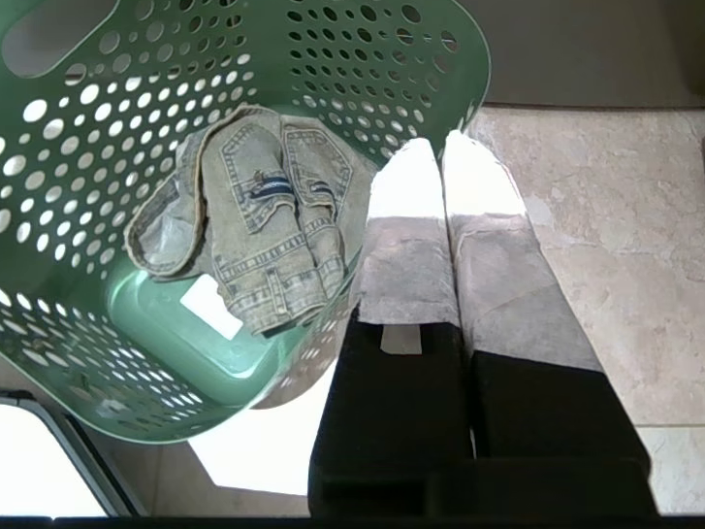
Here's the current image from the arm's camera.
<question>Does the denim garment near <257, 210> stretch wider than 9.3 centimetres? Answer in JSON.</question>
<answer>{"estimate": true}</answer>
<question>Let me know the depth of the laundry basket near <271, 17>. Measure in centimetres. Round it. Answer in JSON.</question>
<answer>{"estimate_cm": 61}</answer>
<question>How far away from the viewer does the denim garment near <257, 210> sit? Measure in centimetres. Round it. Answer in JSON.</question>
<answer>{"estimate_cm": 62}</answer>
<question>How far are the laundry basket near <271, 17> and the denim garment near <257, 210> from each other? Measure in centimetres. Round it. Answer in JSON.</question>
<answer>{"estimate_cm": 19}</answer>
